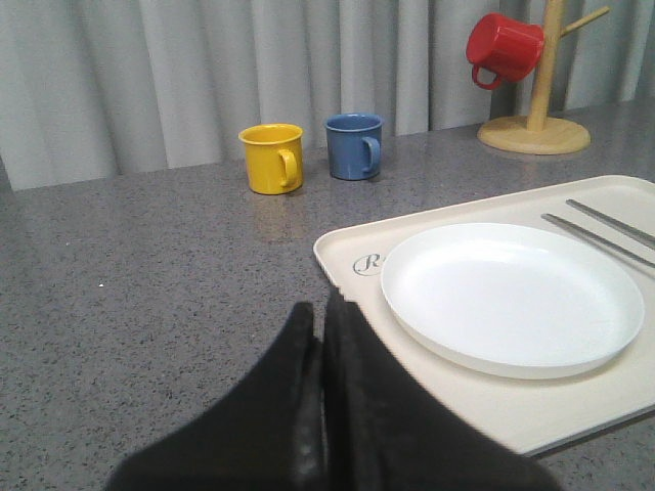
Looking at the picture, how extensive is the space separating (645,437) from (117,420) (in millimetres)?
304

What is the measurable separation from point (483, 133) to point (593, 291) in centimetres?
40.3

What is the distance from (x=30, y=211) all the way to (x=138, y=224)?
0.153 m

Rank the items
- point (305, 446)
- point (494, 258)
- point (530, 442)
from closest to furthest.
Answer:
point (305, 446)
point (530, 442)
point (494, 258)

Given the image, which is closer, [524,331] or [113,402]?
[113,402]

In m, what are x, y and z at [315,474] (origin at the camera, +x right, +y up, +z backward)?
(-0.002, -0.032, -0.064)

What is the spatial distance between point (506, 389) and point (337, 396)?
0.256 m

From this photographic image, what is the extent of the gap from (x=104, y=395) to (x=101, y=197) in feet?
1.177

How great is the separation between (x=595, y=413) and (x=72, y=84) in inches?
25.08

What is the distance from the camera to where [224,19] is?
661 millimetres

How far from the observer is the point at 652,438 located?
275 mm

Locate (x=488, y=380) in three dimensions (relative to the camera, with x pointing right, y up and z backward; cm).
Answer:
(10.2, -10.0, -32.0)

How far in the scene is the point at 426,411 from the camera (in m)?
0.073

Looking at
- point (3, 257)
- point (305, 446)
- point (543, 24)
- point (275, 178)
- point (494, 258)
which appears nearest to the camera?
point (305, 446)

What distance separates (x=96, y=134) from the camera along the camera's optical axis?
0.655 m

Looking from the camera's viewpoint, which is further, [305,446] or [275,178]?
[275,178]

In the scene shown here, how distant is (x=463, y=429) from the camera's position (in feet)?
0.225

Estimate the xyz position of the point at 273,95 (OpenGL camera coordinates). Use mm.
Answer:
(-76, 177, -700)

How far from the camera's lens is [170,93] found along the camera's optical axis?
0.660 metres

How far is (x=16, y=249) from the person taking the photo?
51.5 cm

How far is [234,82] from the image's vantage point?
0.697m

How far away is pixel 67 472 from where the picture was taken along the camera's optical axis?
27.7cm

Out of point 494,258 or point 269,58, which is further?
point 269,58
